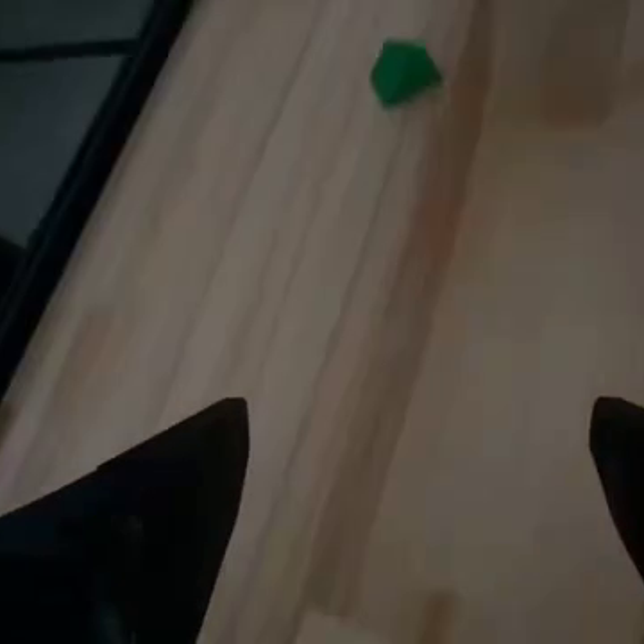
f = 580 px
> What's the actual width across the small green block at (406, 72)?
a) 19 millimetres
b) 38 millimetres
b
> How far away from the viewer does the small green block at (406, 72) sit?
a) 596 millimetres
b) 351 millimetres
b
